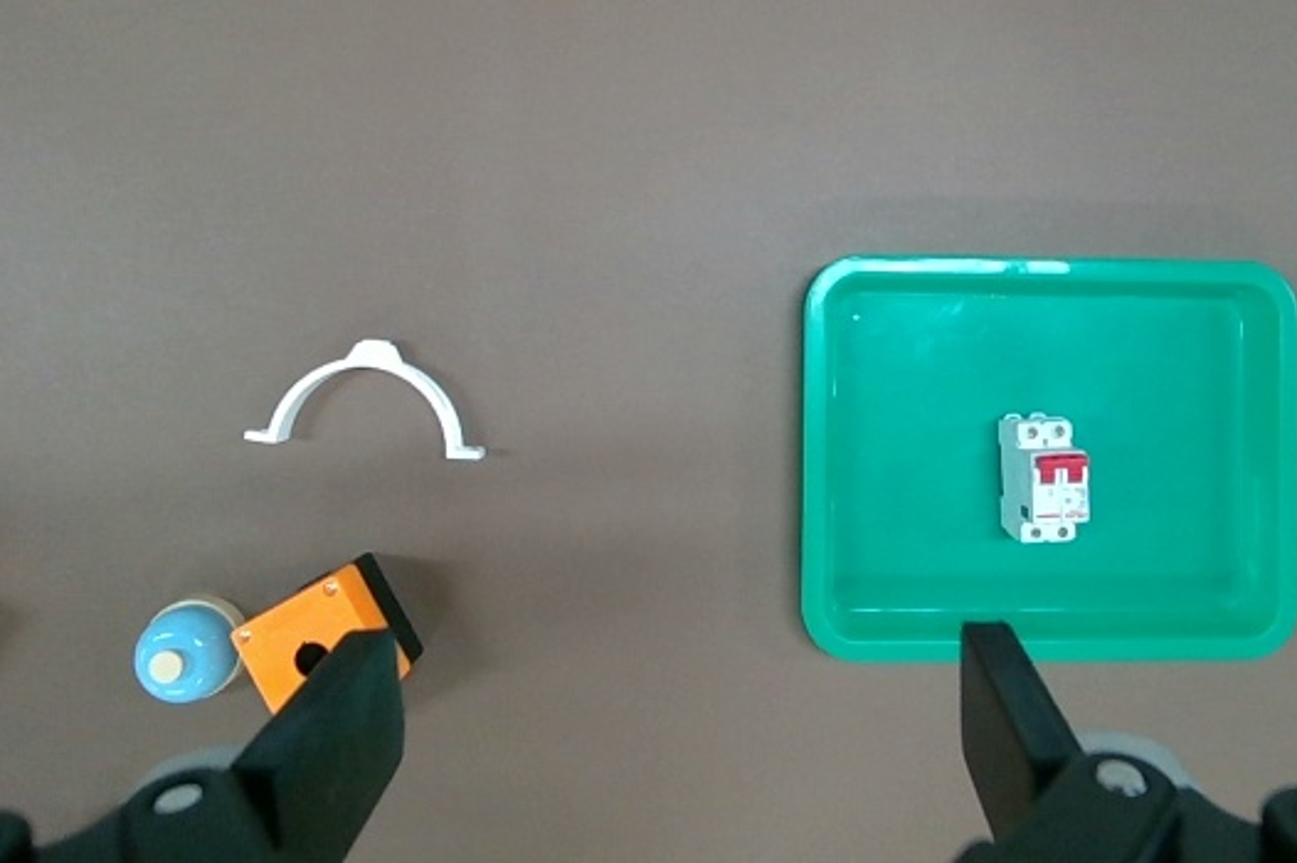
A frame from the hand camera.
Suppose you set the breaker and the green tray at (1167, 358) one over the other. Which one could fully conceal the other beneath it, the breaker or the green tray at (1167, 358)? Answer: the green tray
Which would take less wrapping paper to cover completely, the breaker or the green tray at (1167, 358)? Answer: the breaker
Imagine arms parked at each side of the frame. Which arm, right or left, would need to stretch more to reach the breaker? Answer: left
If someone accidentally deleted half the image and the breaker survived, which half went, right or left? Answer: left
